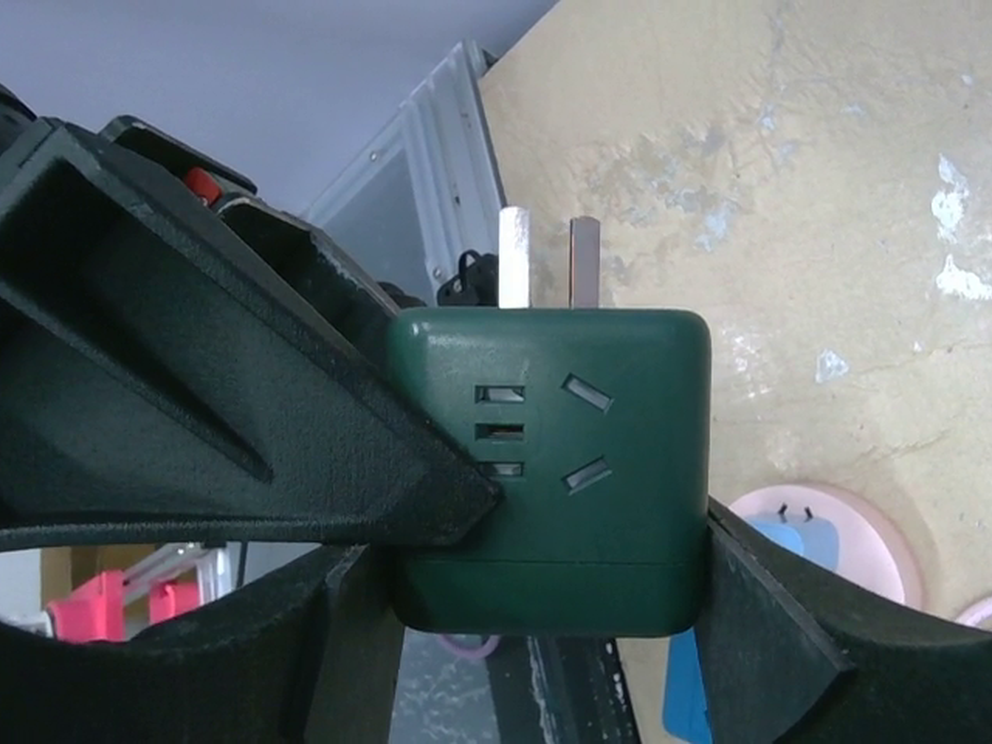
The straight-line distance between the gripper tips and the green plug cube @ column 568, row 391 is five centimetres.
